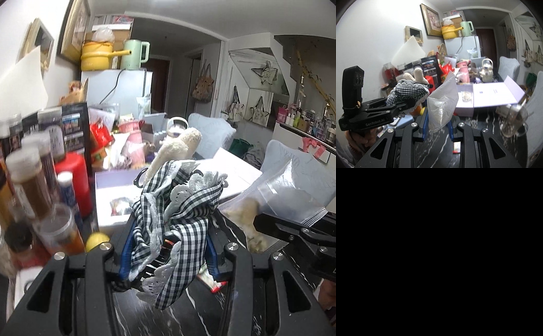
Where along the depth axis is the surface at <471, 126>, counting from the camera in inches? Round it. Maybe 10 in.
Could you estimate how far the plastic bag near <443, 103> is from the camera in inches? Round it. Approximately 3 in.
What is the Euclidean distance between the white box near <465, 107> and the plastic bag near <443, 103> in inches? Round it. About 11 in.
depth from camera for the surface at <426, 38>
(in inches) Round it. It's about 32 in away.
